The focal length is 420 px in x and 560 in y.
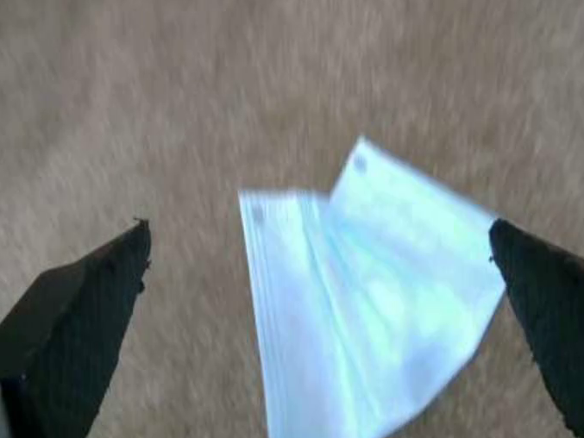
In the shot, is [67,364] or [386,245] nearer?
[67,364]

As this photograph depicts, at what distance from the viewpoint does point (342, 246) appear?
0.21m

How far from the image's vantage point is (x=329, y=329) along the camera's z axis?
19.7cm

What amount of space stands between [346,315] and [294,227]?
4.8 cm

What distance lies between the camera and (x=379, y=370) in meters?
0.18

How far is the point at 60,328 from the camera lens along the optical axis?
3.17 inches

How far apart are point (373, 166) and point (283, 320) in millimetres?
77

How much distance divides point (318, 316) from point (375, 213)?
0.160 ft

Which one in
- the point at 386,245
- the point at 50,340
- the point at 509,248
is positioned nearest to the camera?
the point at 50,340

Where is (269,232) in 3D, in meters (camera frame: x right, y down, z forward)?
(-0.012, 0.006, 0.227)

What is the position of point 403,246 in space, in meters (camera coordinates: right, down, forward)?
(0.054, 0.010, 0.201)

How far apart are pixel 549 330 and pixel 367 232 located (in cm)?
11.5

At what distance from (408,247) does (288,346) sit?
2.67 inches

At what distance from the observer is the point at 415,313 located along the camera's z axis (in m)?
0.19

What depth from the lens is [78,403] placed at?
85 millimetres

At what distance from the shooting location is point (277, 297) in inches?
8.31

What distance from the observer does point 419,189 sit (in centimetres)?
21.0

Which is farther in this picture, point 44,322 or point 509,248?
point 509,248

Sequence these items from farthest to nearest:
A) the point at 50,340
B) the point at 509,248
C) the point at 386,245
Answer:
the point at 386,245 > the point at 509,248 > the point at 50,340

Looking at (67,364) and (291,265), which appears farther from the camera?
(291,265)

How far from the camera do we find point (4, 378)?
0.07 metres

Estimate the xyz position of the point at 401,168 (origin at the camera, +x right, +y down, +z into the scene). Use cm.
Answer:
(5.7, -1.9, 21.7)

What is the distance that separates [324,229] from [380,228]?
2.9cm
